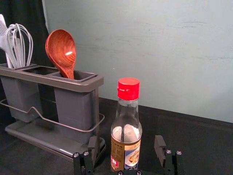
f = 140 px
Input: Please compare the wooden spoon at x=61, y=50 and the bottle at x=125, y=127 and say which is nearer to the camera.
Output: It looks like the bottle is nearer.
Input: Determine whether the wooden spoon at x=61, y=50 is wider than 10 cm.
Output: Nope.
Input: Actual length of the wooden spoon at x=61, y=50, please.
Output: Roughly 7.6 cm at its longest.
